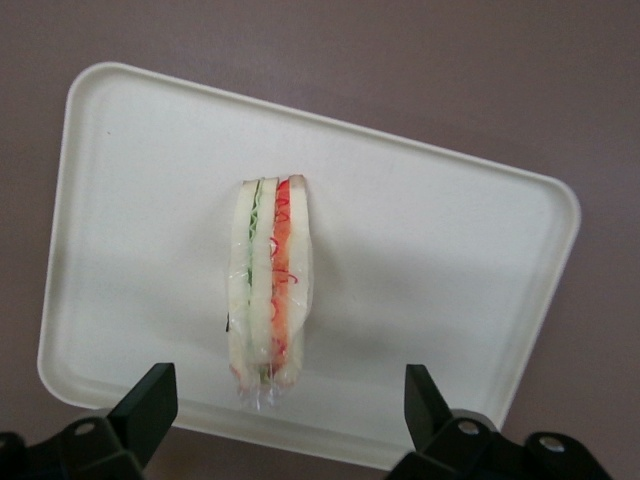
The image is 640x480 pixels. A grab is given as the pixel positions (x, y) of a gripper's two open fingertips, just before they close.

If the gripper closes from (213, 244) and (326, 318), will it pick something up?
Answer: No

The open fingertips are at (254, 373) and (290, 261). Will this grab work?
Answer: No

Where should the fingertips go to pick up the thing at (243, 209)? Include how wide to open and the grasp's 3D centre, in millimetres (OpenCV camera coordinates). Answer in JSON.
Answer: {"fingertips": [[211, 291], [329, 285]], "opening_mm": 74, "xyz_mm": [-33, 27, 244]}

